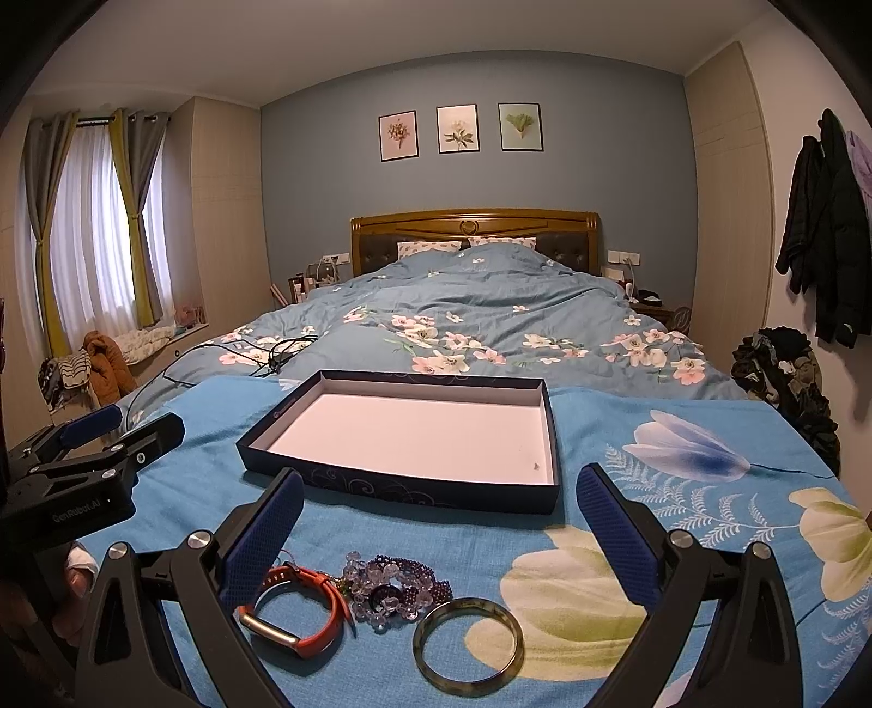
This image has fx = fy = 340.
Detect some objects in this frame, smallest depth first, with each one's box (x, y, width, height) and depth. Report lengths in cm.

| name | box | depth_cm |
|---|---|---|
| red wristband watch | [237, 563, 117, 96] | 12.9 |
| purple beaded bracelet | [337, 551, 116, 82] | 18.0 |
| shallow rectangular box | [237, 370, 324, 144] | 33.2 |
| floral blue duvet | [123, 243, 622, 181] | 120.9 |
| wooden nightstand | [630, 303, 44, 25] | 179.7 |
| framed flower picture | [499, 103, 44, 48] | 179.8 |
| framed flower picture | [437, 104, 43, 49] | 191.9 |
| wooden headboard | [351, 209, 249, 67] | 200.3 |
| framed flower picture | [379, 111, 40, 51] | 201.5 |
| pillow | [397, 241, 65, 18] | 220.4 |

